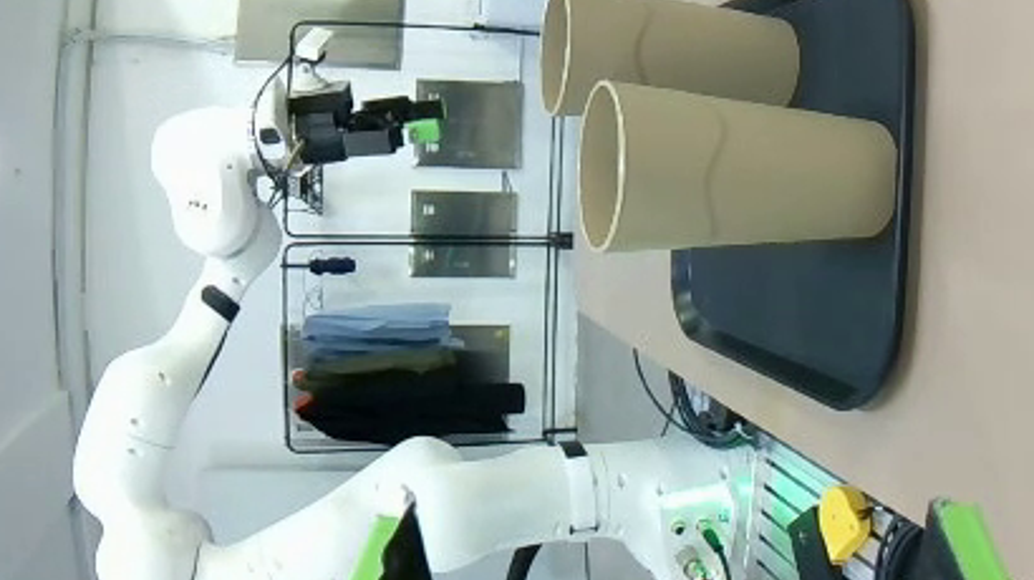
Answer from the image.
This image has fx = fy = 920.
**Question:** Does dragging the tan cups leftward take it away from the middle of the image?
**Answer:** no

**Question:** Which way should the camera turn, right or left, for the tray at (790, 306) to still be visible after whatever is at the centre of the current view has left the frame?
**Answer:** right

